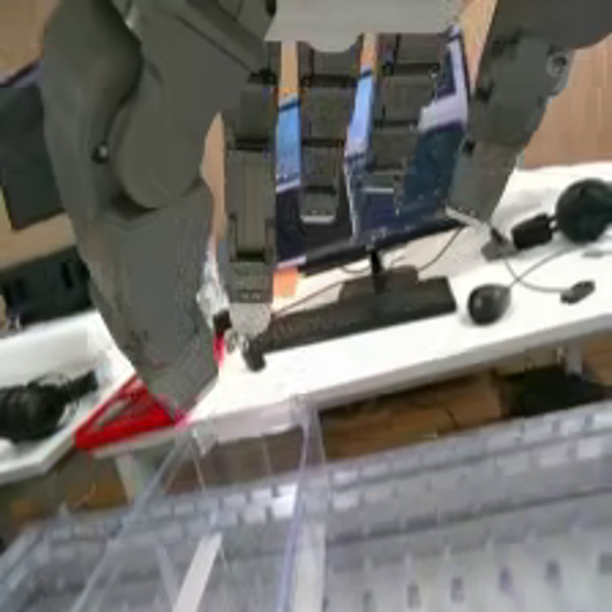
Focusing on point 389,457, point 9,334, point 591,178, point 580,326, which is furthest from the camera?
point 9,334

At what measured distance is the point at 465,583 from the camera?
206mm

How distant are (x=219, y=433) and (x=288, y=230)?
71.5cm

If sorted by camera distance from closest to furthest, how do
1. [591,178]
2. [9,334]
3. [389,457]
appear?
[389,457] → [591,178] → [9,334]

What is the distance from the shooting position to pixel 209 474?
0.290 metres

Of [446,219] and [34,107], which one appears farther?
[34,107]

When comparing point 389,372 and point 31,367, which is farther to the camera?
point 31,367

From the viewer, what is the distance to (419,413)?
1826 mm

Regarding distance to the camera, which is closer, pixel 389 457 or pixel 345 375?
pixel 389 457

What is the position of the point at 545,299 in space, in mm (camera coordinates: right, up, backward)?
(404, 7, -639)

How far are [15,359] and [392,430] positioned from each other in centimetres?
146.3

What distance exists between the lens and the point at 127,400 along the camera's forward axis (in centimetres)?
73.3

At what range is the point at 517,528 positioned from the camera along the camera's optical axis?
0.223 m

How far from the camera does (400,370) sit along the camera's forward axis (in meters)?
0.585

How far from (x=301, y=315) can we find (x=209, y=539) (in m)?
0.638

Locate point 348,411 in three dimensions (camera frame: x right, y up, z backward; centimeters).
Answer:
(20.6, -43.2, -201.8)

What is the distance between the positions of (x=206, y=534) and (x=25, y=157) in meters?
1.290

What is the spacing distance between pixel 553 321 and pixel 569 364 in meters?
0.472

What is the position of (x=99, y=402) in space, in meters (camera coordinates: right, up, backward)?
(-0.467, -0.164, -0.826)

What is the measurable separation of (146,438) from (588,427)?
0.600 m

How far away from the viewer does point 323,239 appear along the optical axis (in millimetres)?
951

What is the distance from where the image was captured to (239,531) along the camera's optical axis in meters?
0.279

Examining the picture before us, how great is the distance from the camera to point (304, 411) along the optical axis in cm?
27.8
